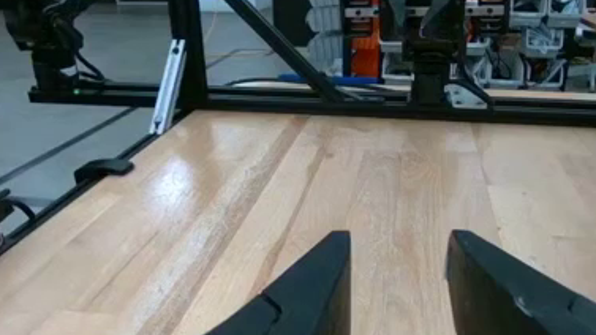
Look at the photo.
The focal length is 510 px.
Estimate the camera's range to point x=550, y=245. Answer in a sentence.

Point x=550, y=245 is at a depth of 429 millimeters.

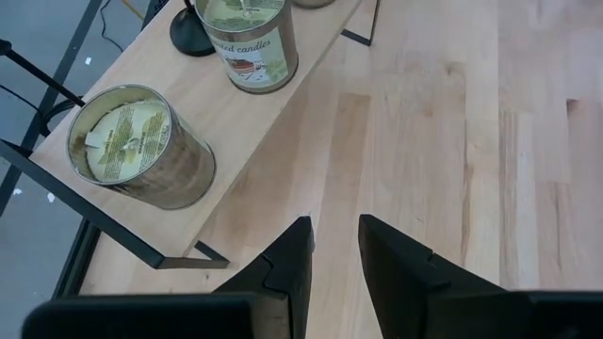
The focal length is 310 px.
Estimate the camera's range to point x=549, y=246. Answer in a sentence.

Point x=549, y=246 is at a depth of 384 millimeters.

